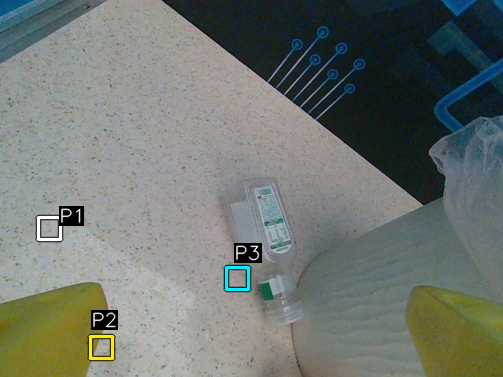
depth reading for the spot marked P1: 28.4 cm
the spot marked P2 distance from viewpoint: 26.6 cm
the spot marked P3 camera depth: 35.6 cm
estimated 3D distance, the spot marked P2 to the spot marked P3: 15.0 cm
